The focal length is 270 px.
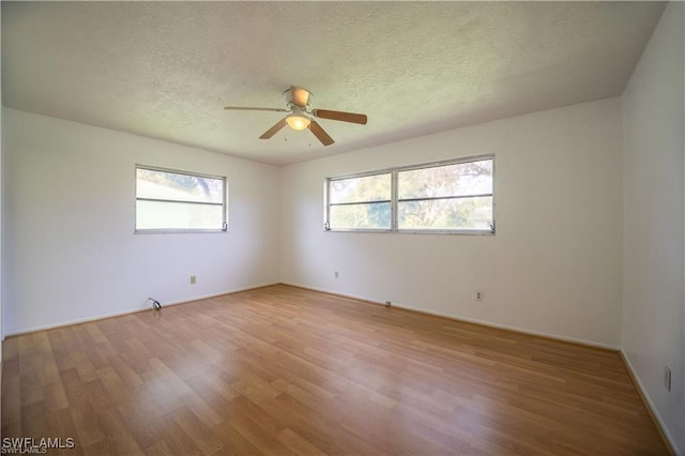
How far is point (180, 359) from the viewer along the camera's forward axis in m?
2.46

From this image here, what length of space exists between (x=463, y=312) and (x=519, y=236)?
1.16 meters

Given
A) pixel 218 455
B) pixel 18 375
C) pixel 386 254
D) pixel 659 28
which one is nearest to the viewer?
pixel 218 455

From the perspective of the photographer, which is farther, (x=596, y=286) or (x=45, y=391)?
(x=596, y=286)

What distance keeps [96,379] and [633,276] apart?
4469 millimetres

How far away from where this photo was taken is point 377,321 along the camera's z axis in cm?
347

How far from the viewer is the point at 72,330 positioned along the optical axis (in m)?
3.12

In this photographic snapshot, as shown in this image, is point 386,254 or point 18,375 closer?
point 18,375

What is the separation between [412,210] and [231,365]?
2.97m

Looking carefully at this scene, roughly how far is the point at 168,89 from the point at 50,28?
0.81m

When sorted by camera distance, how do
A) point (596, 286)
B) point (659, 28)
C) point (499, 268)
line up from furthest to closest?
point (499, 268), point (596, 286), point (659, 28)

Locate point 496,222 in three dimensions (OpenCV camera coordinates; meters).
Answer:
(1.86, -0.07, 3.26)

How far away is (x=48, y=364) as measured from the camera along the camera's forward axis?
2.33m

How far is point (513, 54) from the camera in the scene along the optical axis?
6.53 feet

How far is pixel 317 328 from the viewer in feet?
10.6

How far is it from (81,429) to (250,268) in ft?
12.2

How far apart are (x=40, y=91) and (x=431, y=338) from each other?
461 centimetres

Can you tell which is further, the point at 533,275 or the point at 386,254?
the point at 386,254

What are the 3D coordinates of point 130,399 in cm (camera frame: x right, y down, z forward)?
(-147, 119, 187)

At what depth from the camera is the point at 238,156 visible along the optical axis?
16.2ft

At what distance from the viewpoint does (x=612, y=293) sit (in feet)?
8.70

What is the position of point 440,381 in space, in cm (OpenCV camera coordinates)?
(77, 121, 212)

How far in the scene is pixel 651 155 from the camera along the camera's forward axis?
75.6 inches
